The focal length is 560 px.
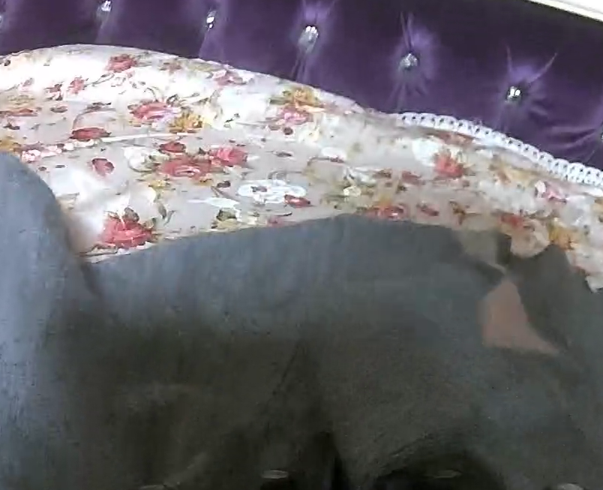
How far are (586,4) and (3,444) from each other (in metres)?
0.534

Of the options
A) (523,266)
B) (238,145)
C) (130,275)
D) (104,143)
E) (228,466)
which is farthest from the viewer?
(238,145)

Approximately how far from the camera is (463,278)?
220 mm

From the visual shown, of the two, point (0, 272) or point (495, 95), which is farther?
point (495, 95)

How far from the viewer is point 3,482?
120mm

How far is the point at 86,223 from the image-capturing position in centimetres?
23.0

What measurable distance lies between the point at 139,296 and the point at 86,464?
0.221 feet

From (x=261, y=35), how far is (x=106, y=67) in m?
0.154

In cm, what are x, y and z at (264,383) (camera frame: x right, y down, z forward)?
(-1.1, 3.9, 15.7)

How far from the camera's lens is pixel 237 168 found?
307mm

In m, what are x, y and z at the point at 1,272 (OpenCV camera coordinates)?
(-0.096, 0.006, 0.160)

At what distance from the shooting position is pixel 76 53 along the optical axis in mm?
389

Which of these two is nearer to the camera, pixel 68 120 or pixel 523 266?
pixel 523 266

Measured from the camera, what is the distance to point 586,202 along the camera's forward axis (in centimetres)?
37.2

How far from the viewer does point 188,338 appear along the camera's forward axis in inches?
6.79

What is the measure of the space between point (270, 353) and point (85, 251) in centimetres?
9.5

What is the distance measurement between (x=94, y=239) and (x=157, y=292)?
0.053 meters

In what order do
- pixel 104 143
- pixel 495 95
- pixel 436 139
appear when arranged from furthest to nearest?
pixel 495 95 > pixel 436 139 > pixel 104 143

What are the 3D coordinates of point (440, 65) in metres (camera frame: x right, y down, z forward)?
(0.118, -0.161, 0.465)

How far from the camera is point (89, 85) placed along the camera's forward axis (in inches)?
14.47

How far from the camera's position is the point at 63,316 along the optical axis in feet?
0.518

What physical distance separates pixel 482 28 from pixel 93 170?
0.353 meters

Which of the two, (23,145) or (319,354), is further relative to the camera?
(23,145)
